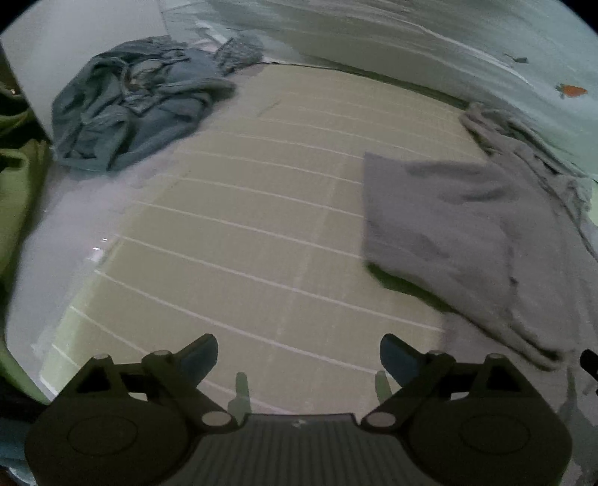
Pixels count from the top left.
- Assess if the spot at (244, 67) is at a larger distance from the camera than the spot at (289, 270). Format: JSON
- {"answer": true}
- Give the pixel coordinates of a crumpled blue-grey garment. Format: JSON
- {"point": [131, 108]}
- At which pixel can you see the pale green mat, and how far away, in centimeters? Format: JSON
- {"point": [262, 232], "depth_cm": 25.9}
